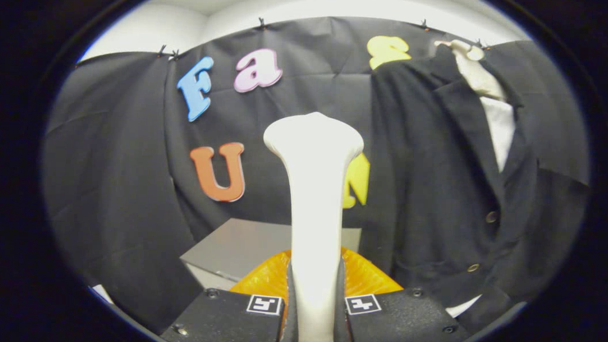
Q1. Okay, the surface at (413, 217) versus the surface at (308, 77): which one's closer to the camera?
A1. the surface at (413, 217)

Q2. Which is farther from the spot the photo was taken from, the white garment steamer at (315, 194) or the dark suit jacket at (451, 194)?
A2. the dark suit jacket

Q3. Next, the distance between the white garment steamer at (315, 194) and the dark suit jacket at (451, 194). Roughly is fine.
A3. 0.20 m

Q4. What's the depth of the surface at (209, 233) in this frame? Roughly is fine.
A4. 0.82 m

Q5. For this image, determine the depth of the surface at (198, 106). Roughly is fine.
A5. 0.67 m

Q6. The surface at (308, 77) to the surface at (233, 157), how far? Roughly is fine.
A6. 0.46 m

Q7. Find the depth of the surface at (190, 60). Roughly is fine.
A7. 0.62 m

